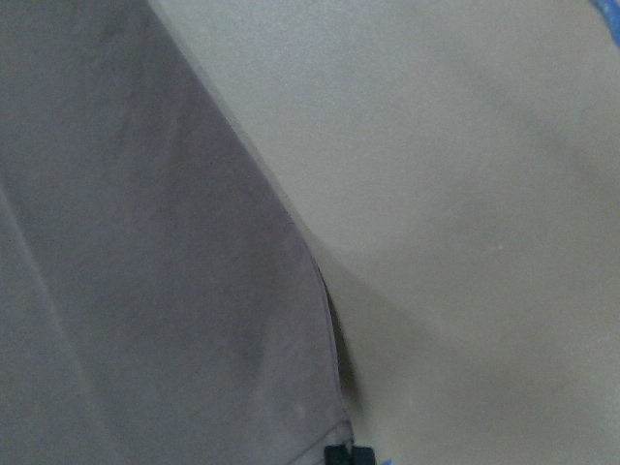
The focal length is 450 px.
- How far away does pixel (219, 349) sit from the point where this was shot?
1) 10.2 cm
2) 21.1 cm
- 2) 21.1 cm
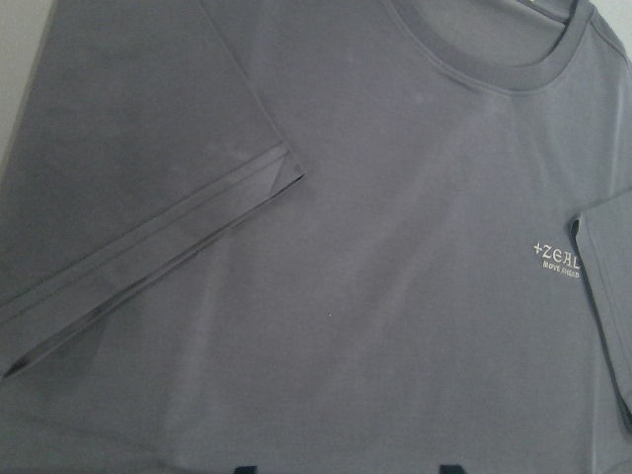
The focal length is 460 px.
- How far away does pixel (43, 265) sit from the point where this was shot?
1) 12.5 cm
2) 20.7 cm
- 2) 20.7 cm
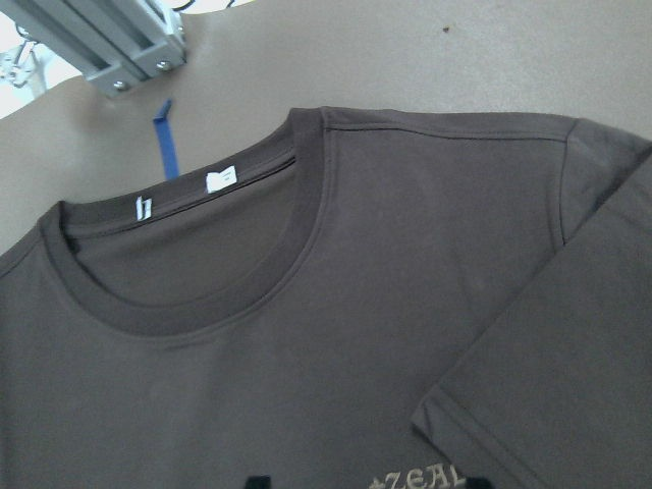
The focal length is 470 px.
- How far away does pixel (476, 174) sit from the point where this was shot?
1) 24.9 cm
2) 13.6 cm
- 1) 24.9 cm
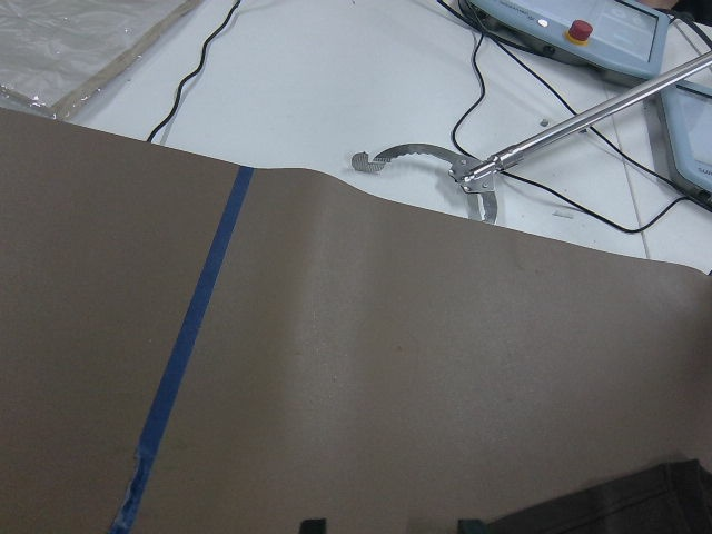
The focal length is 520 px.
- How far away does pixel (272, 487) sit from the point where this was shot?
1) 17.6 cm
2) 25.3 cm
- 2) 25.3 cm
